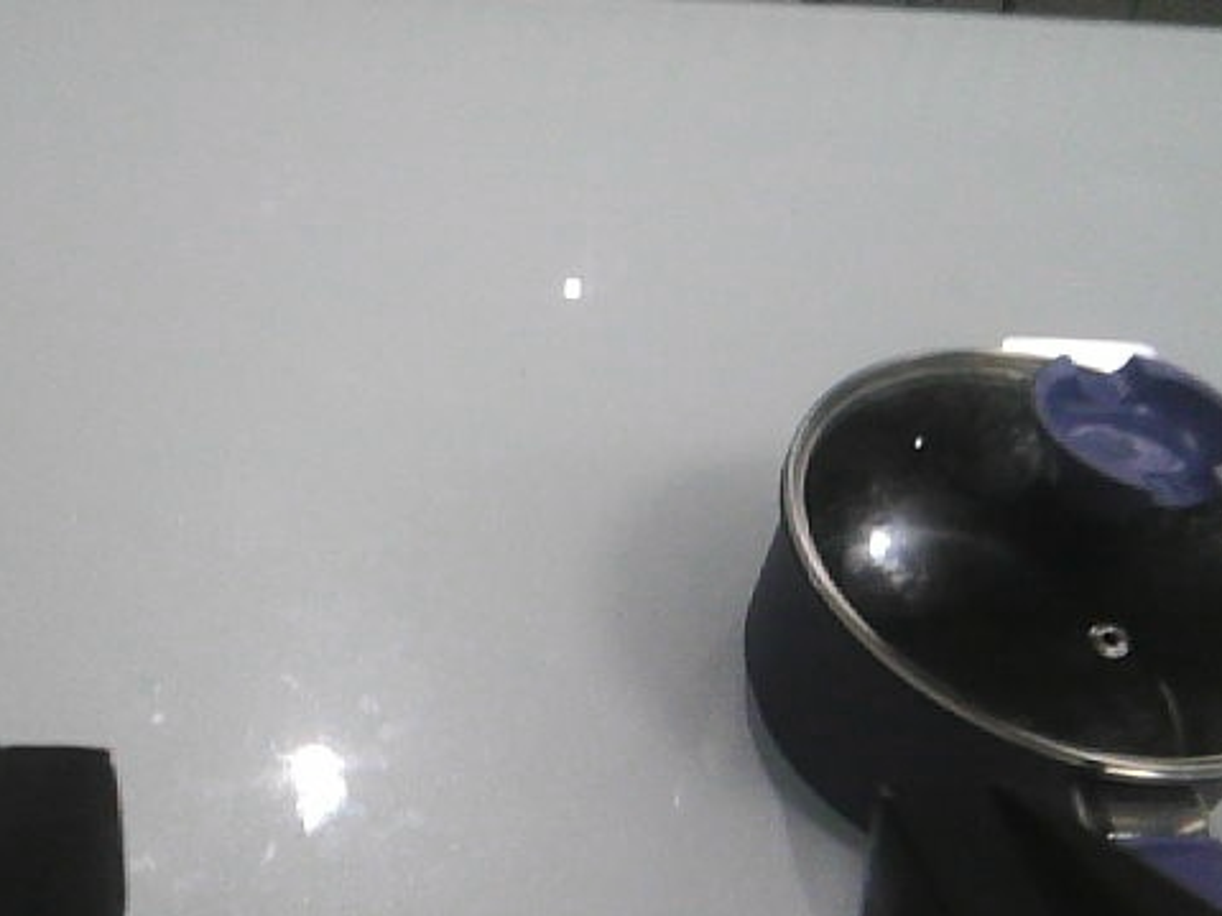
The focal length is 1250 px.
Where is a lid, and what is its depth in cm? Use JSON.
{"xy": [1070, 547], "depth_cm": 36.3}
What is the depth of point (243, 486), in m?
0.487
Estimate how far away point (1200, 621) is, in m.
0.359
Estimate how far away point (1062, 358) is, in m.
0.360
